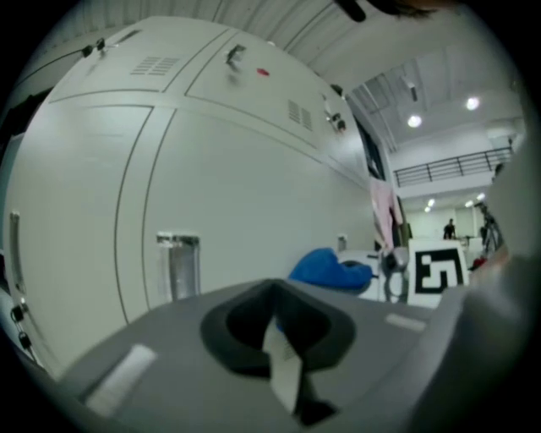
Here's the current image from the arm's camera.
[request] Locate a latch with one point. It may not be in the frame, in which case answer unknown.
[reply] column 179, row 265
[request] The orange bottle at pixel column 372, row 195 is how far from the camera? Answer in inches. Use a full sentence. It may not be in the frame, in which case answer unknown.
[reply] unknown
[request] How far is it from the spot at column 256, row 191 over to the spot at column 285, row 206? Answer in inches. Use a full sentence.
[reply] The Euclidean distance from the spot at column 256, row 191 to the spot at column 285, row 206 measures 1.9 in.
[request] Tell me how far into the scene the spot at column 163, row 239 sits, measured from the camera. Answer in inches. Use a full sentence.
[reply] In this image, the depth of the spot at column 163, row 239 is roughly 3.9 in.
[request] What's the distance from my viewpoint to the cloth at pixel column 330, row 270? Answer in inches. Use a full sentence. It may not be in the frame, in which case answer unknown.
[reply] In camera coordinates, the cloth at pixel column 330, row 270 has a depth of 5.0 in.
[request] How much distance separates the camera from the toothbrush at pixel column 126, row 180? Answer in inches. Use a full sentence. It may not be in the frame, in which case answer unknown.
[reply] unknown
